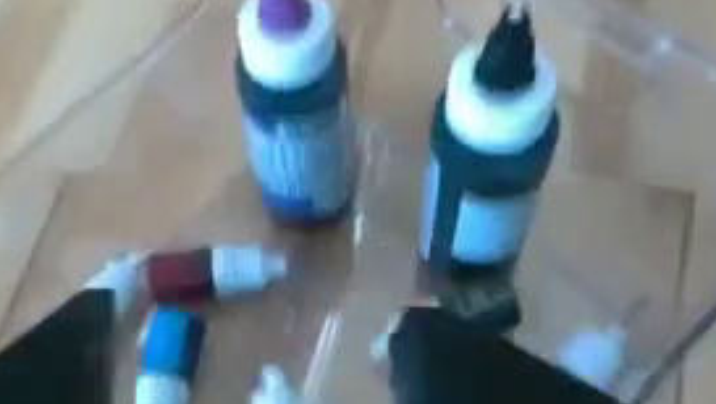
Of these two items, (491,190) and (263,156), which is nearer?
(491,190)

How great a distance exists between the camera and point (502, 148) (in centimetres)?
23.6

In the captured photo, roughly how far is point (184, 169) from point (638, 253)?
0.167 metres

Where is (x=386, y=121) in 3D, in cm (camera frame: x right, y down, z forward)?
(1.0, -3.2, 34.6)

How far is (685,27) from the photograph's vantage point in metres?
0.365

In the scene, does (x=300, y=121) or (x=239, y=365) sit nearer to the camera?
(x=300, y=121)

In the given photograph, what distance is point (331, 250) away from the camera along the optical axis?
0.317 m

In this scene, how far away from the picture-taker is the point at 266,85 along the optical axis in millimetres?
249

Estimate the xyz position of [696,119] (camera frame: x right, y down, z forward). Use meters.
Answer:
(0.122, -0.031, 0.343)

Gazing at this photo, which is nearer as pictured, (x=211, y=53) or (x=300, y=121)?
(x=300, y=121)

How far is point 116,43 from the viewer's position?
14.53 inches

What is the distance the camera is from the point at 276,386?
0.290m

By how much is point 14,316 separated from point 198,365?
0.246 feet

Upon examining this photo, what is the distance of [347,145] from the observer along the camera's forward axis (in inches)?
11.48

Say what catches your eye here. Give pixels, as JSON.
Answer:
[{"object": "clear tray", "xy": [704, 153]}]

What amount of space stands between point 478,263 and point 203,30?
166 millimetres

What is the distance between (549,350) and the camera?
0.299 metres

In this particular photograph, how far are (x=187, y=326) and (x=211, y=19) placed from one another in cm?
15.2
